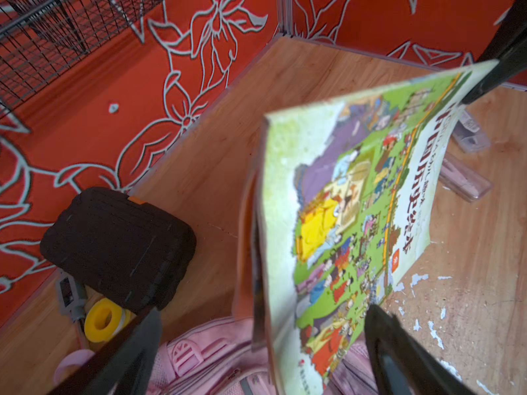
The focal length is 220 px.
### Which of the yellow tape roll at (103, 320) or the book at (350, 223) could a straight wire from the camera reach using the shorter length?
The book

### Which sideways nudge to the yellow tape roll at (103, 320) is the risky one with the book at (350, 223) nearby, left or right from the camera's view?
Right

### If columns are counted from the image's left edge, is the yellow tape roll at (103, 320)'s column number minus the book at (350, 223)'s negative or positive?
Negative

